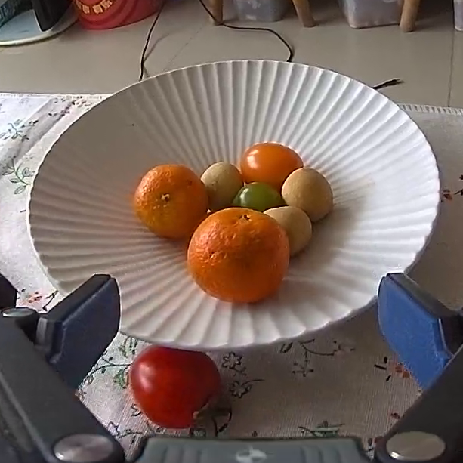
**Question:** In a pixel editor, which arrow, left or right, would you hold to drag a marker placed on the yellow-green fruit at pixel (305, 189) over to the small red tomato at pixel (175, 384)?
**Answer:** Left.

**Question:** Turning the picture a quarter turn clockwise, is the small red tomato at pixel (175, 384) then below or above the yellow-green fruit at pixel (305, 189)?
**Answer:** Above.

